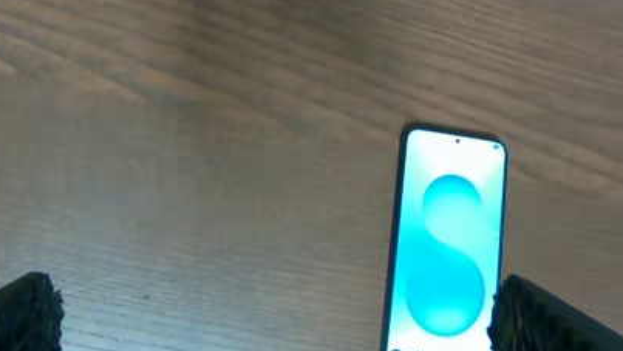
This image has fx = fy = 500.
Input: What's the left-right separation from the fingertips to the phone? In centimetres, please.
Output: Should be 10.8 cm to the right.
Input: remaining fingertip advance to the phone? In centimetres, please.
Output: Roughly 18.7 cm ahead of the tips.
